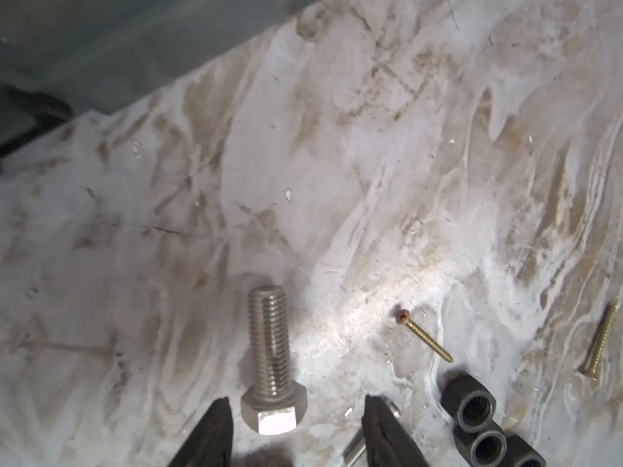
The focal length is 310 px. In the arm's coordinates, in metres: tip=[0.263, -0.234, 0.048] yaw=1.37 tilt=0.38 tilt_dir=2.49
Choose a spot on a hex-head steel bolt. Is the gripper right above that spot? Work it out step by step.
Hex-head steel bolt: at (271, 362)
Where the gripper would land: (286, 373)
Gap right in the picture ≈ -0.006 m
Gap up in the picture ≈ 0.004 m
Picture right, in the arm's axes = (cos(yaw), sin(yaw)) = (cos(1.37), sin(1.37)) = (0.199, 0.980)
Picture up, in the arm's axes = (-sin(yaw), cos(yaw)) = (-0.980, 0.199)
Move = gap right × picture right + gap up × picture up = -0.006 × (0.199, 0.980) + 0.004 × (-0.980, 0.199) = (-0.005, -0.005) m
Target = tip + move = (0.263, -0.234) + (-0.005, -0.005) = (0.258, -0.239) m
Length of the move = √((-0.005)² + (-0.005)²) = 0.007 m
Lined up (within 0.02 m)? 0.007 < 0.02, so yes
